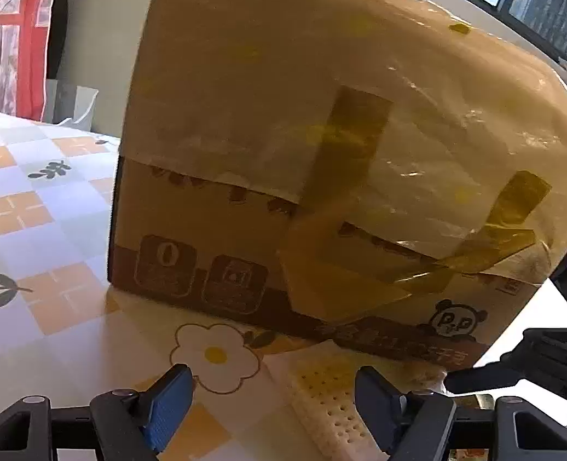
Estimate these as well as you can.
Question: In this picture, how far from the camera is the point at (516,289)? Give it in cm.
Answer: roughly 25.7 cm

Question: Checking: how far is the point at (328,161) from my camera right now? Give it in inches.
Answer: roughly 8.2 in

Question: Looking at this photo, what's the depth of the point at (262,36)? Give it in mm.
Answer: roughly 178 mm

